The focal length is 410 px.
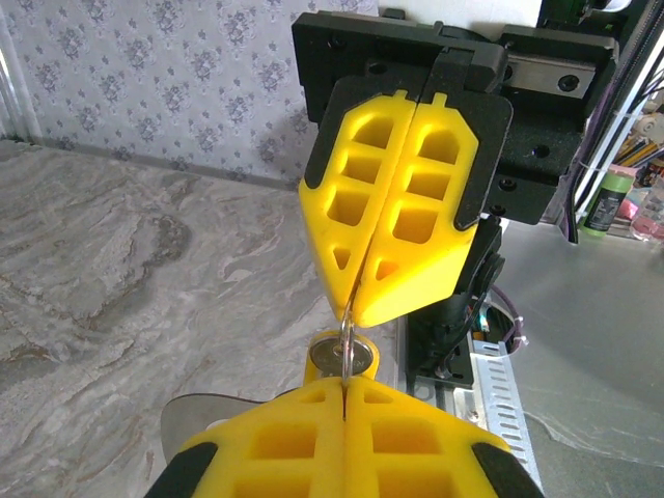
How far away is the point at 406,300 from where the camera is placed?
112 millimetres

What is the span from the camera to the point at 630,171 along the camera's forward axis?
0.67 meters

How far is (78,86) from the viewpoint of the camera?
2.380 feet

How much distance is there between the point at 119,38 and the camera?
669 mm

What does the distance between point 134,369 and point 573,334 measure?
502 millimetres

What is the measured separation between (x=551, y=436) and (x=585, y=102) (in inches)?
14.34

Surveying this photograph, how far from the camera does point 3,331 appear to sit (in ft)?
1.31

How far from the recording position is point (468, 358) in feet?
1.45

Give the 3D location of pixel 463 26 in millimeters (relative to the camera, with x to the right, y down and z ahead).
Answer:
(43, -76, 137)

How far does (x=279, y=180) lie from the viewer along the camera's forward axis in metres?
0.78

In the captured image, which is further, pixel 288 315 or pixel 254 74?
pixel 254 74

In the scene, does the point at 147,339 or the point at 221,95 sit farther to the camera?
the point at 221,95

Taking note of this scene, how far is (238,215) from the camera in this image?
619mm

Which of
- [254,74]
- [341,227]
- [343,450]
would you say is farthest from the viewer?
[254,74]

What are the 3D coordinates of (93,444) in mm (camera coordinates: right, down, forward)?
(-197, 158, 326)

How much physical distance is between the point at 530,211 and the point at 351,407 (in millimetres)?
119

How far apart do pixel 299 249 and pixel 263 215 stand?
0.10 m
